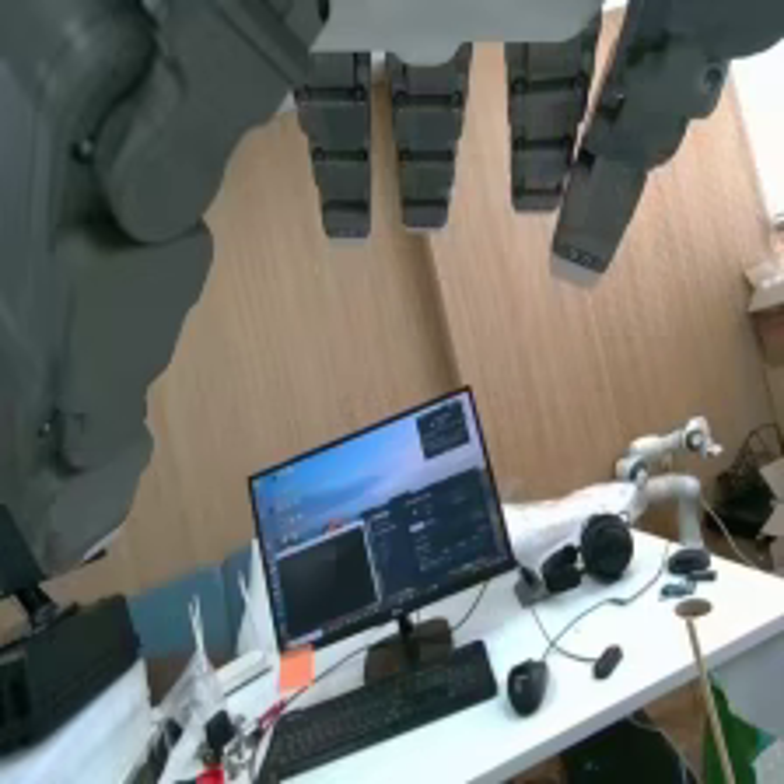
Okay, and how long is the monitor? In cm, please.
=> 53.1 cm
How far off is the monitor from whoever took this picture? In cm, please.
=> 107.4 cm
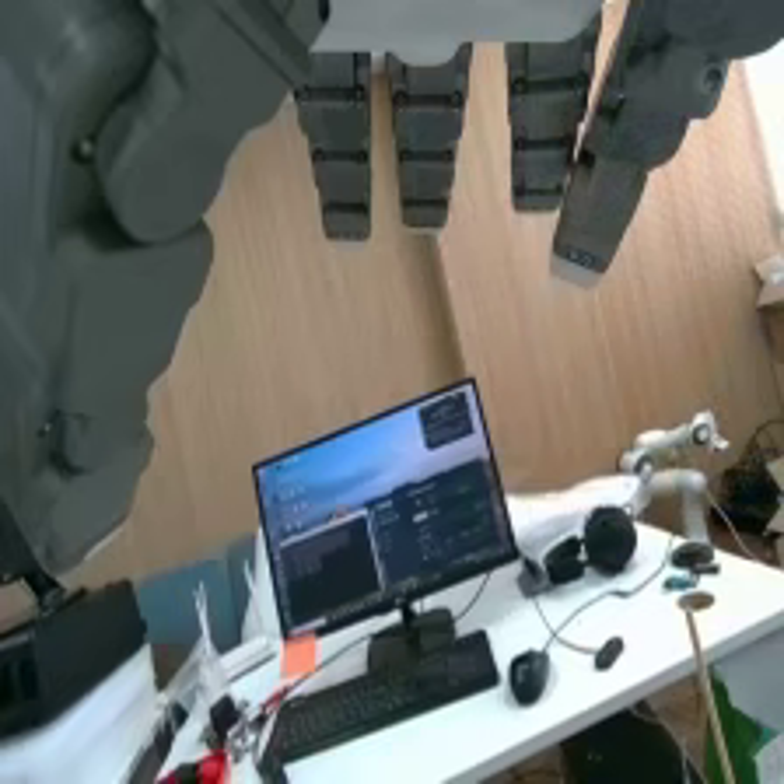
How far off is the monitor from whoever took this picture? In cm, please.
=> 107.9 cm
